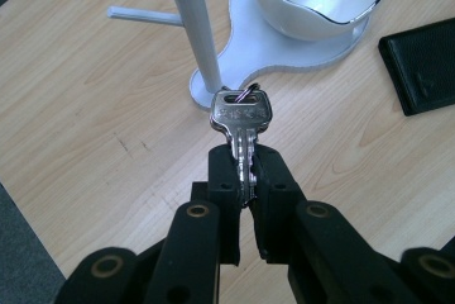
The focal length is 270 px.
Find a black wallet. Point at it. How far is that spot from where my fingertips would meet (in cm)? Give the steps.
Where the fingertips would meet: pixel (238, 167), depth ≈ 11.2 cm
Black wallet: pixel (431, 53), depth ≈ 29.6 cm
Ahead = object depth − fingertip depth = 29.6 − 11.2 = 18.4 cm
Right of the fingertips ≈ 22.8 cm
Down from the fingertips ≈ -11.3 cm
Straight-line distance = √(ahead² + right² + down²) = √(18.4² + 22.8² + (-11.3)²) = 31.4 cm
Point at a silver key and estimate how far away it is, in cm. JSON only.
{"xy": [240, 118], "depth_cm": 12.4}
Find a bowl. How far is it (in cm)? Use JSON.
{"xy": [307, 19], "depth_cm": 25.1}
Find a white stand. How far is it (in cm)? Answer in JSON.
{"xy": [260, 52], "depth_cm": 31.9}
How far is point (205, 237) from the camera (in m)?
0.065
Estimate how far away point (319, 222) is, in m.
0.069
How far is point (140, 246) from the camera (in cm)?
30.7
